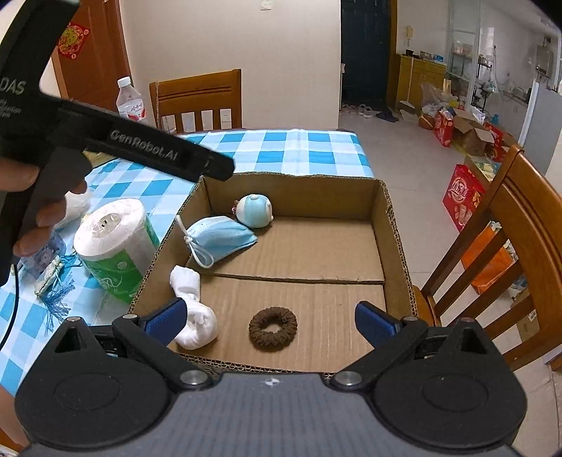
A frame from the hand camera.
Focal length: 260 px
farthest of the spot at pixel 241,358 and the spot at pixel 200,88 ... spot at pixel 200,88
depth of the spot at pixel 417,88 (centimeters) ... 265
the spot at pixel 126,255 distance from lens (centimeters) ... 25
viewer distance to the spot at pixel 320,363 (centimeters) ... 23
camera depth of the spot at pixel 257,49 (centimeters) ... 159
distance camera to the spot at pixel 96,289 (centimeters) ... 31
